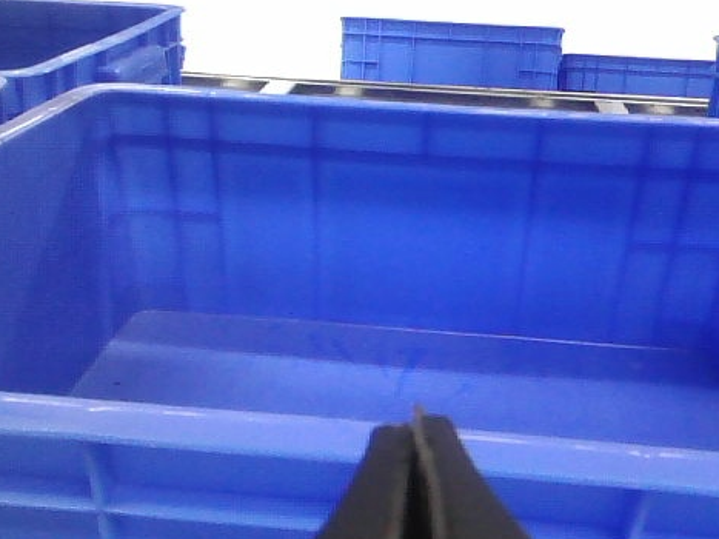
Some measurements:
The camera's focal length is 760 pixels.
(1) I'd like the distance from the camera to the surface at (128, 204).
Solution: ~20.0 in
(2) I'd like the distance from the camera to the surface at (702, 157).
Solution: ~17.7 in
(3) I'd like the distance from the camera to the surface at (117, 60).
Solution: ~25.0 in
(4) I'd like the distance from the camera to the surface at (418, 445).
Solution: ~4.0 in
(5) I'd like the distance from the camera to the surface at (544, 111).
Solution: ~18.0 in
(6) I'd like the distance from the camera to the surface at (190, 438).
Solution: ~7.4 in
